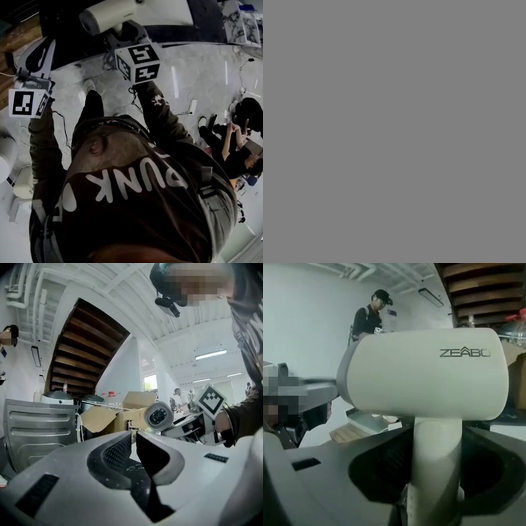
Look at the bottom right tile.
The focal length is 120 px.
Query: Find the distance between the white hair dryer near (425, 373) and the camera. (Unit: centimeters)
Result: approximately 7 cm
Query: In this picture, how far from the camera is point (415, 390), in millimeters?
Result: approximately 76 mm
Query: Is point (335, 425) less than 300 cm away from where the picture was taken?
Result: yes
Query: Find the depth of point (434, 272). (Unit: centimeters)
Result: approximately 143 cm
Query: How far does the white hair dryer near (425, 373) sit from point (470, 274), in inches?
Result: approximately 81 in
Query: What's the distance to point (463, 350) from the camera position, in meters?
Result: approximately 0.06 m
